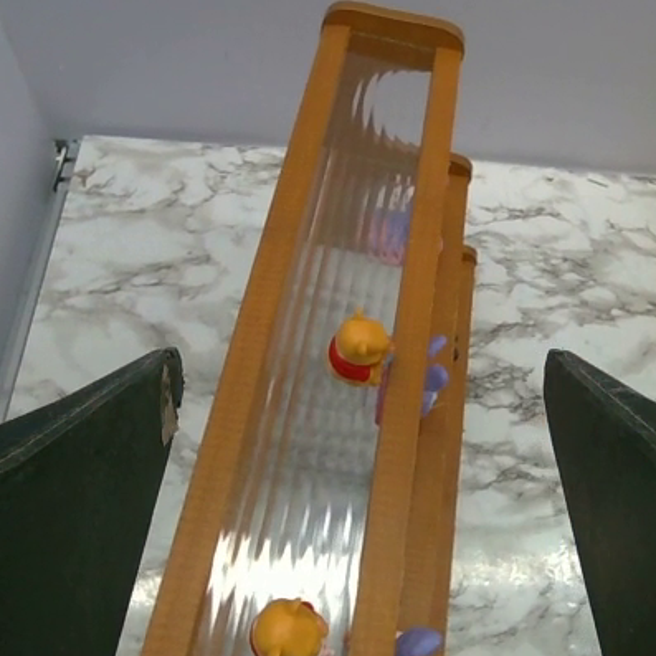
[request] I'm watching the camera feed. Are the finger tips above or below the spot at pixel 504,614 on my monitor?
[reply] Above.
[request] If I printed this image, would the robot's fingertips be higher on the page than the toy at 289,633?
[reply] Yes.
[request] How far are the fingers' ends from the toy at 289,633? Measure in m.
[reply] 0.147 m.
